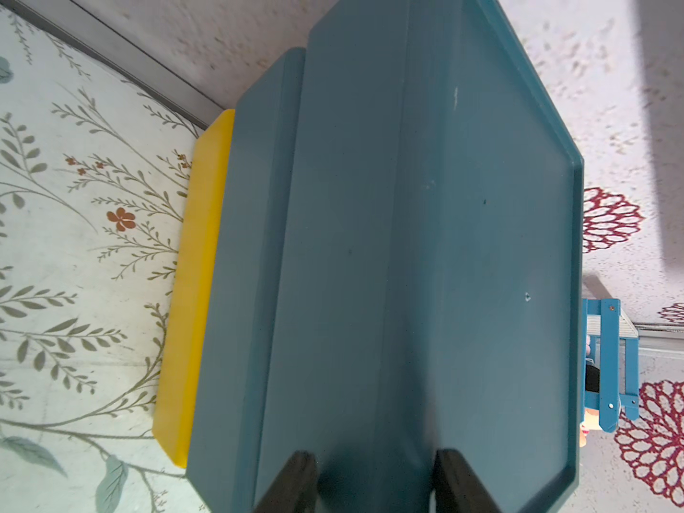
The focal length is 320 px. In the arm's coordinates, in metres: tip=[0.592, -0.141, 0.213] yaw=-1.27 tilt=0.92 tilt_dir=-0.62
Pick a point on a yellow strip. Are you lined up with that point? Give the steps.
Yellow strip: pixel (173, 416)
Going straight down, the gripper lands at: (383, 467)
Offset right in the picture ≈ -0.018 m
Offset up in the picture ≈ -0.017 m, after correcting for the viewing angle (in raw pixels, the point is above the landing spot)
Picture right, in the arm's axes = (cos(yaw), sin(yaw)) = (cos(-1.27), sin(-1.27)) = (0.296, -0.955)
Picture up, in the arm's axes = (-sin(yaw), cos(yaw)) = (0.955, 0.296)
Move = offset right · picture right + offset up · picture up = -0.018 · (0.296, -0.955) + (-0.017) · (0.955, 0.296) = (-0.022, 0.012) m
New position = tip + move = (0.592, -0.141) + (-0.022, 0.012) = (0.570, -0.129) m
Distance to move = √((-0.022)² + 0.012²) = 0.025 m
Lined up (within 0.02 m)? 0.025 ≥ 0.02, so no
